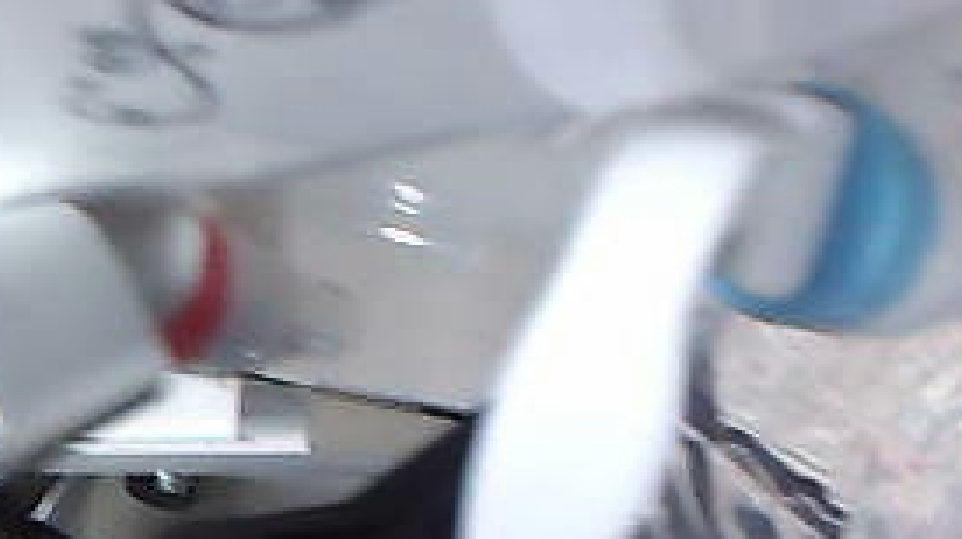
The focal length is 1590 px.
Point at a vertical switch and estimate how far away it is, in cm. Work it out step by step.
Position in the image: (596, 386)
Edges: (514, 333), (683, 389)
Apparent size = sqrt((683 - 514)**2 + (389 - 333)**2) = 178 px
Physical size ~ 1.8 cm
Depth = focal length * physical size / apparent size = 1590 * 1.8 / 178 = 16.1 cm
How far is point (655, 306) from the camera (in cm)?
14.7
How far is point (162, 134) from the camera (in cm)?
15.3
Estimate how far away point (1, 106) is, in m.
0.149
